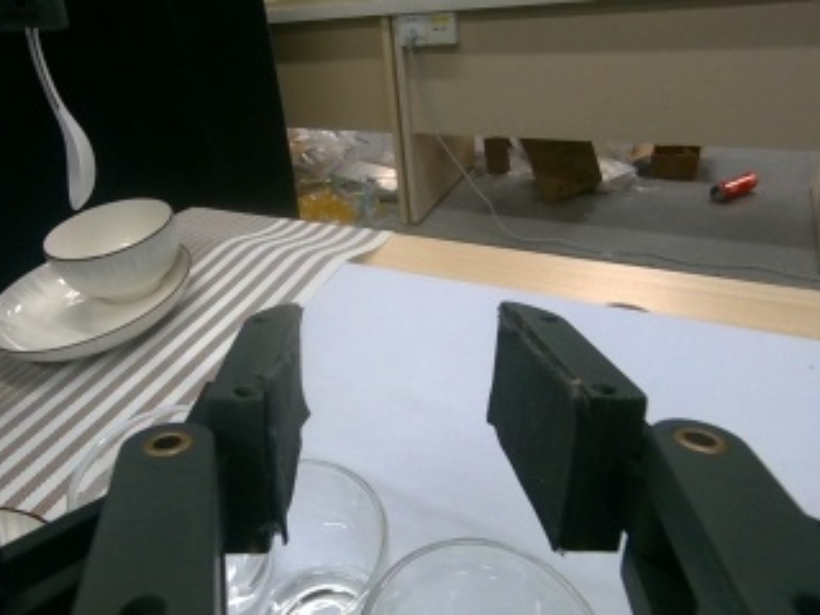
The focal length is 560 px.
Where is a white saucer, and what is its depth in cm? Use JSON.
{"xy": [47, 324], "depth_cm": 50.2}
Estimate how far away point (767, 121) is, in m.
1.335
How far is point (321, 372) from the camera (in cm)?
40.2
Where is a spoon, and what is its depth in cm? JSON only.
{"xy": [78, 147], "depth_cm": 38.2}
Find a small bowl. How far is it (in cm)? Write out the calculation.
Pixel: (106, 270)
Edge pixels: (55, 269), (178, 234)
Apparent size = sqrt((178 - 55)^2 + (269 - 234)^2) = 128 px
True size: about 10.4 cm
Depth = focal length * true size / apparent size = 560 * 10.4 / 128 = 45.5 cm
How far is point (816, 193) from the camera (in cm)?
171.9
